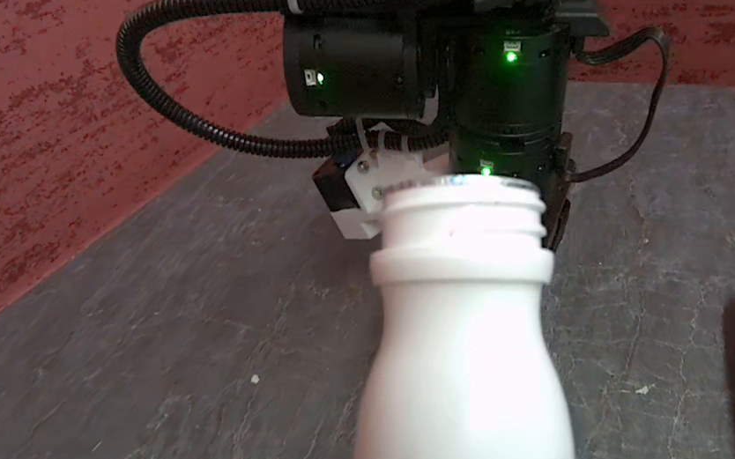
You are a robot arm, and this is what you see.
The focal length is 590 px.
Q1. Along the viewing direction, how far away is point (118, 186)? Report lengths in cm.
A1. It's 67.2 centimeters away.

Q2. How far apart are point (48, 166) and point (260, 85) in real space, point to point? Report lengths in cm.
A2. Around 27.9 centimeters, point to point.

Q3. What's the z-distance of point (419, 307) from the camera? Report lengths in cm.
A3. The depth is 8.8 centimeters.

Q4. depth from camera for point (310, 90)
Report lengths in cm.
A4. Approximately 26.1 centimeters.

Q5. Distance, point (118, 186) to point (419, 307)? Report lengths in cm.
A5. My estimate is 64.3 centimeters.

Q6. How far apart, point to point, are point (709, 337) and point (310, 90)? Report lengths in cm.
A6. Just about 27.1 centimeters.

